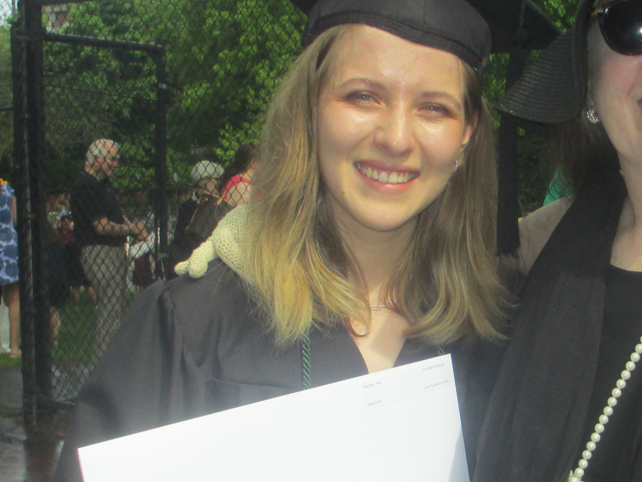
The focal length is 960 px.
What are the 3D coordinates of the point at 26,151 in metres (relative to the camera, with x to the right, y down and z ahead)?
(-1.70, -0.51, 6.00)

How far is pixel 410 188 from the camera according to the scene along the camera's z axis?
1.71m

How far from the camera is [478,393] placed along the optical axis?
1.64m

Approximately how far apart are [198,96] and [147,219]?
8.90 m

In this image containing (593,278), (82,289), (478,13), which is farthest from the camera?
(82,289)

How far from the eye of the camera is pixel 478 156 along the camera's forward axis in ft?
6.37

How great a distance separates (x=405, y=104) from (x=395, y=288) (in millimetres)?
361

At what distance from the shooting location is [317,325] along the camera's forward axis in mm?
1657

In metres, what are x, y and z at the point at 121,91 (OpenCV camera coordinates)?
(-1.33, -1.00, 6.87)

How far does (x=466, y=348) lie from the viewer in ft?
5.61

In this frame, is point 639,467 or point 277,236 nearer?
point 639,467

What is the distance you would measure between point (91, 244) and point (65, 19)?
8.98 feet

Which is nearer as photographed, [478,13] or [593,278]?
[593,278]

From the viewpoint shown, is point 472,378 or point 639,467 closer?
point 639,467

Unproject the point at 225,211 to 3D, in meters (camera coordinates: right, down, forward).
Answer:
(-0.57, -0.18, 6.12)

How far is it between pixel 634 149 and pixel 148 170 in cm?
653

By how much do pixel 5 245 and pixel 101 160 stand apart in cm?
343

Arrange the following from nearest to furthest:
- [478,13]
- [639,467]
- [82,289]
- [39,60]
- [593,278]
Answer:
[639,467], [593,278], [478,13], [39,60], [82,289]

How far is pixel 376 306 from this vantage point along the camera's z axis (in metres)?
1.82

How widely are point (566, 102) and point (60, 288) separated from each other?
6728 mm

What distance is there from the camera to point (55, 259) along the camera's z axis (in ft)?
24.7

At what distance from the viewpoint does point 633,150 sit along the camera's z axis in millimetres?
1440

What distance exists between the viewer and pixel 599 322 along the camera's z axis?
57.5 inches
